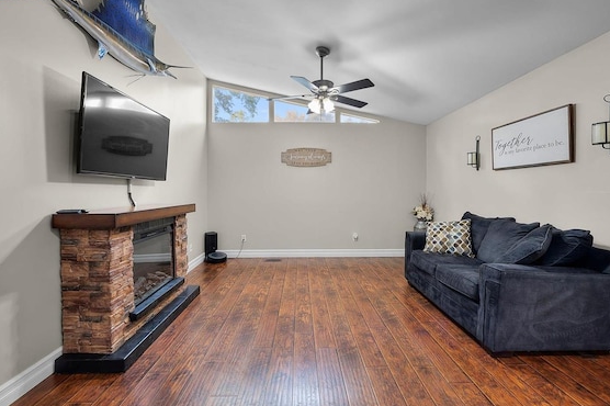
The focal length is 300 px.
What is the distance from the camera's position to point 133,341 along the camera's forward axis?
7.35ft

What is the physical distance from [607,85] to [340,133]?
3.61 meters

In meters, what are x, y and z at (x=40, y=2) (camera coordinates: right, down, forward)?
(-1.72, -1.30, 1.89)

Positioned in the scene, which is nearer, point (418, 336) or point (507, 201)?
point (418, 336)

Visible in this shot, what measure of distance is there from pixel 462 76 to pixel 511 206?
1.58m

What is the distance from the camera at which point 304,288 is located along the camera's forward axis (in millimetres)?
3770

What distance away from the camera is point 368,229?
5.50m

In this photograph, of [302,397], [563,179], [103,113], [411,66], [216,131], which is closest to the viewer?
[302,397]

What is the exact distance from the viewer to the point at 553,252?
241 centimetres

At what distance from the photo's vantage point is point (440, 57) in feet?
9.93

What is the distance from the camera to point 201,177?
200 inches

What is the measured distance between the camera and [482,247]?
3290mm

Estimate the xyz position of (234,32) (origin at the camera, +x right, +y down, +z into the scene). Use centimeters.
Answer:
(-83, -201, 343)

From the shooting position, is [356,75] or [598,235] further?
[356,75]

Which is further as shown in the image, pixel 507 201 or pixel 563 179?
pixel 507 201

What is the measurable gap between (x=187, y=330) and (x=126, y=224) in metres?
1.12

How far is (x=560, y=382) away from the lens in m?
1.94

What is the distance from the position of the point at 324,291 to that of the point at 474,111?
3.12 meters

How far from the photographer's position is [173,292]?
3.12 meters

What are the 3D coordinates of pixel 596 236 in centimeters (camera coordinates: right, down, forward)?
(232, 26, 238)

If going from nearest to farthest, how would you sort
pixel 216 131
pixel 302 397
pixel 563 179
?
pixel 302 397 → pixel 563 179 → pixel 216 131

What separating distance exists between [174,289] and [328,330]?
1.65m

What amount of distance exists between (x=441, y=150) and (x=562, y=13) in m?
2.91
